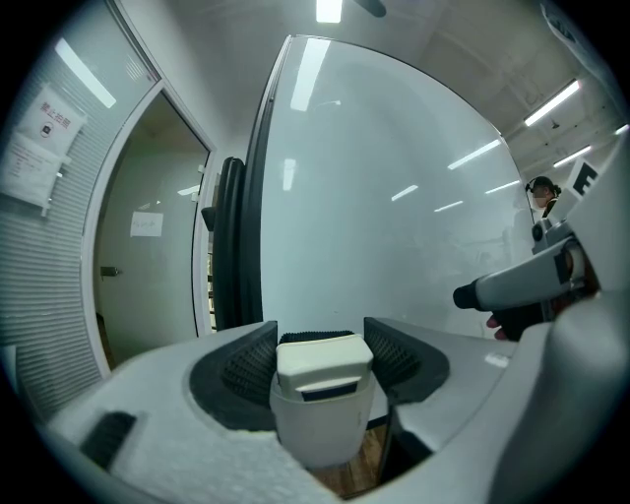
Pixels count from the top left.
From where the picture was taken, the white eraser located at column 325, row 365 is about 6.2 cm away.
Along the camera's viewing axis, the spot at pixel column 204, row 193 is 121.4 cm out.
The distance of the spot at pixel column 386, row 310 from the white eraser located at column 325, row 365 is about 10.0 cm.
